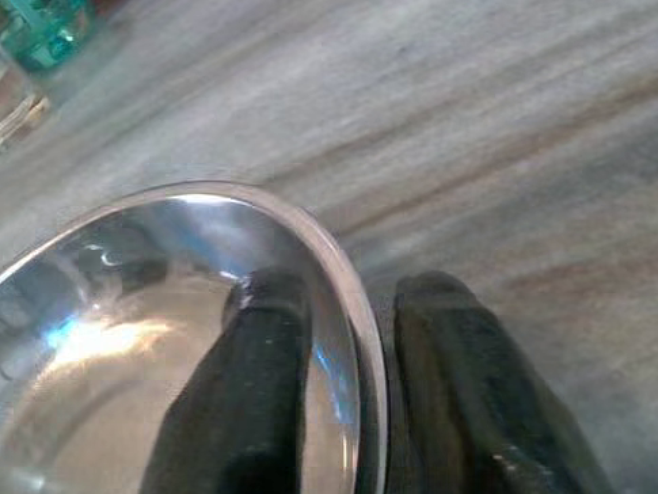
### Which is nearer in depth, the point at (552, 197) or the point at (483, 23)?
The point at (552, 197).

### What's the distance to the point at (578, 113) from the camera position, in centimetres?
13.9cm.

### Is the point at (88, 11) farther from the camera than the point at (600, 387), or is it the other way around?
The point at (88, 11).

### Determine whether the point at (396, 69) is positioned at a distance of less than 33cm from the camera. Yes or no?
Yes.

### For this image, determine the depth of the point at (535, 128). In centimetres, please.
14.2cm.

